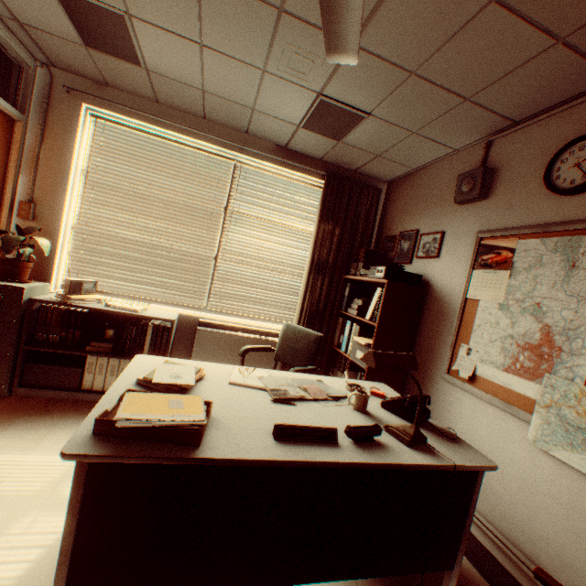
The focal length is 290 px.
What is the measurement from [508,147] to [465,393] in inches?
87.8

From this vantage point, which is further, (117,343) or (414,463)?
(117,343)

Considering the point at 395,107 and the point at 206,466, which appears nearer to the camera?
the point at 206,466

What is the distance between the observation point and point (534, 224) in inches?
90.4

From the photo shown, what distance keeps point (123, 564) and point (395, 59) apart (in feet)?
11.0

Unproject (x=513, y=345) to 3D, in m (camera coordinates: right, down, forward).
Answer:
(1.70, 0.41, 2.26)

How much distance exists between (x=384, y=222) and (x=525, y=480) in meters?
3.34

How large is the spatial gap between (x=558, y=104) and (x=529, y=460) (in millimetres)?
2652

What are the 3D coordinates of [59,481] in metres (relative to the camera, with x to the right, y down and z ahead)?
(-1.71, 1.38, 2.15)

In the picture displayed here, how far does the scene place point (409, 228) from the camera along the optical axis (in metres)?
3.78

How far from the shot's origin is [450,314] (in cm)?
290

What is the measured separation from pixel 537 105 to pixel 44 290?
5.07m

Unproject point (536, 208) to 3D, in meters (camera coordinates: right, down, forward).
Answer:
(1.91, -0.67, 2.30)

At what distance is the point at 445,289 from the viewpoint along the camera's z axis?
3020 millimetres

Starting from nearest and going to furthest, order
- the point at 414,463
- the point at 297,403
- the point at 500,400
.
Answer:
the point at 414,463 → the point at 297,403 → the point at 500,400

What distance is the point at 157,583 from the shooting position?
1.30 m

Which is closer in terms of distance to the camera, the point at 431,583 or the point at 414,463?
the point at 414,463

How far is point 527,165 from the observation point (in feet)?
7.99

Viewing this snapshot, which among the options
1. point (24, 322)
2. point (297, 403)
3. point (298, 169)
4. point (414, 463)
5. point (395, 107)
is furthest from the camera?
point (298, 169)

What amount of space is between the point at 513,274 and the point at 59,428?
420cm

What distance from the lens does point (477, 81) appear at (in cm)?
220

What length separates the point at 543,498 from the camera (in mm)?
1909

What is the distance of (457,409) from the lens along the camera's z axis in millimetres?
2627
